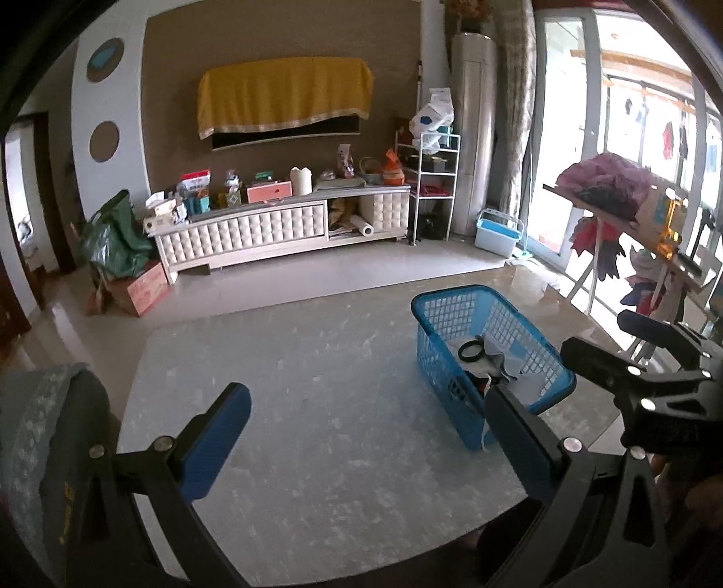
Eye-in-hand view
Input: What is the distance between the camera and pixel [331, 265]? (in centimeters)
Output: roughly 163 cm
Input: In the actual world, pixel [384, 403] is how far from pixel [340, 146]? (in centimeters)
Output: roughly 159 cm
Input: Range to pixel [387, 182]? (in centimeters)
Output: roughly 165 cm
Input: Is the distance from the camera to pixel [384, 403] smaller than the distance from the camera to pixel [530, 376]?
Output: nope
